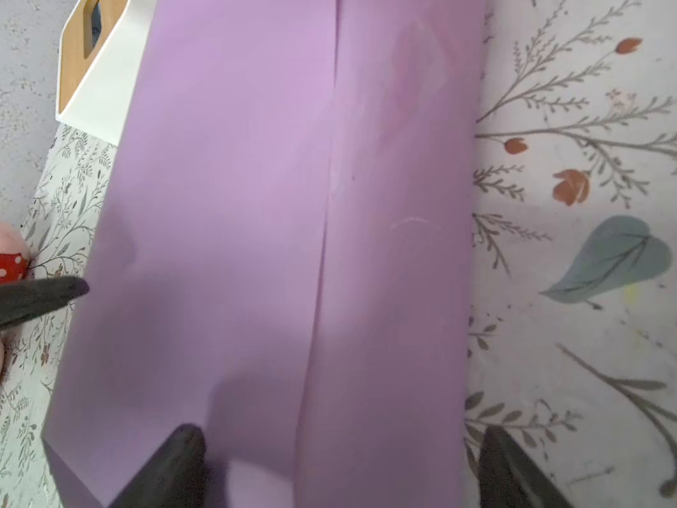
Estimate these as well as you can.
Q: What three-part shift, in the hand's frame, reaches the lilac paper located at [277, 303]?
A: 1.5 cm left, 3.0 cm up and 1.1 cm forward.
